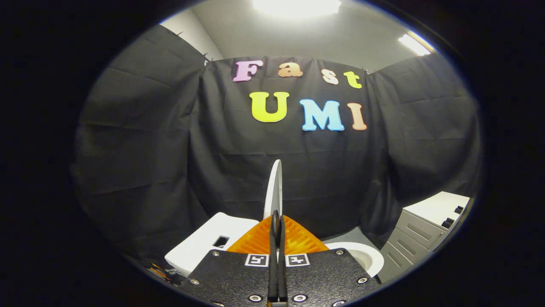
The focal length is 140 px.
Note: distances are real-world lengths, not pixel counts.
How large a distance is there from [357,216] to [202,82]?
2.083 metres

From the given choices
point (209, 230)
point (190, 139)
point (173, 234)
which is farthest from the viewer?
point (190, 139)

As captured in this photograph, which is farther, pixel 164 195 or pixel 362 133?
pixel 362 133

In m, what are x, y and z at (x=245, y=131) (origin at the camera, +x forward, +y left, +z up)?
(1.010, 0.241, 0.241)

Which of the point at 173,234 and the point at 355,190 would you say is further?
the point at 355,190

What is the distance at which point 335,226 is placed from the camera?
3.568 ft

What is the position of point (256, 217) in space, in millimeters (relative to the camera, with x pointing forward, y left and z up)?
(1003, 163, -528)

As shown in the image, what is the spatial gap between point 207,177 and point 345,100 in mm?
1394

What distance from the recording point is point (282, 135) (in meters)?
1.036

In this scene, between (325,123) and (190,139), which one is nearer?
(190,139)

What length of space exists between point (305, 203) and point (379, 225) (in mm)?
846

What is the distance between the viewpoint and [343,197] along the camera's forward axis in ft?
3.546

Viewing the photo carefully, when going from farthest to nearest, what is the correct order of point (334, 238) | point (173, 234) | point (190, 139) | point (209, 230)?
1. point (334, 238)
2. point (190, 139)
3. point (173, 234)
4. point (209, 230)

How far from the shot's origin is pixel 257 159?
101.8cm

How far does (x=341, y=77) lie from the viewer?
1086 mm

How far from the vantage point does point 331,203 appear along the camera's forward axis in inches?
42.02

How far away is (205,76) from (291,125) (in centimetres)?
97.1

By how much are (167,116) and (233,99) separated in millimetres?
535

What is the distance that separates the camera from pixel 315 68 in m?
1.063

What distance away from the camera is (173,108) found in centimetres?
73.6

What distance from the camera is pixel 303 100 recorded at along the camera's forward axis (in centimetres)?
104.8

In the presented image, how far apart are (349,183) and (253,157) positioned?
2.772 feet

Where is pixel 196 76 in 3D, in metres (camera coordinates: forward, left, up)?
(0.892, 0.731, 0.852)
